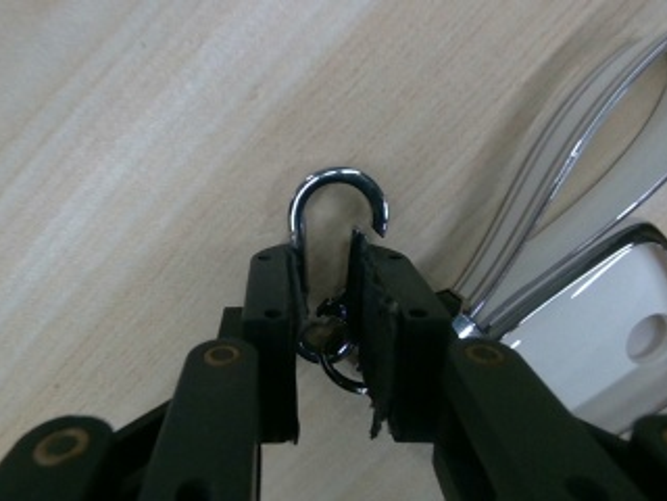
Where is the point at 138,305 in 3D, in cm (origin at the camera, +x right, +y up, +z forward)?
(-4.8, -1.4, 10.7)

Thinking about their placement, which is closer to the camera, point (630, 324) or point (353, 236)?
point (353, 236)

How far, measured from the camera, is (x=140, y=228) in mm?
103

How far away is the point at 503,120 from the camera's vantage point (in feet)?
0.349

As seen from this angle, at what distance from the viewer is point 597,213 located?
0.308 feet

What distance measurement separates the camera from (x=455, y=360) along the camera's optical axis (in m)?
0.069

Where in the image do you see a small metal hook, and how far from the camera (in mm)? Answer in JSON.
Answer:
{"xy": [336, 176], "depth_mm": 99}

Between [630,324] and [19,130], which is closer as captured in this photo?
[19,130]

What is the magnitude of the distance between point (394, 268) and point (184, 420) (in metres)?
0.045

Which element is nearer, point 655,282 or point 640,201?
point 640,201

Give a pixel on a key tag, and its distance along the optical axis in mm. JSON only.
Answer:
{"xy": [618, 335], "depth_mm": 117}

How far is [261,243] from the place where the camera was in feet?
0.344

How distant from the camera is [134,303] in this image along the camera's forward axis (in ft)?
0.350

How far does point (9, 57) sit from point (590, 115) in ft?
0.398

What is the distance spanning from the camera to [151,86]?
9.6cm

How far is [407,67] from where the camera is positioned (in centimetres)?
10.2

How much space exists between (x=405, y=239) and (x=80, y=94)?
8.1cm

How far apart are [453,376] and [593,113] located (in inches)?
2.35

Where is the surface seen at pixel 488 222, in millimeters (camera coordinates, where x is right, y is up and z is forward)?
(36, 7, 109)
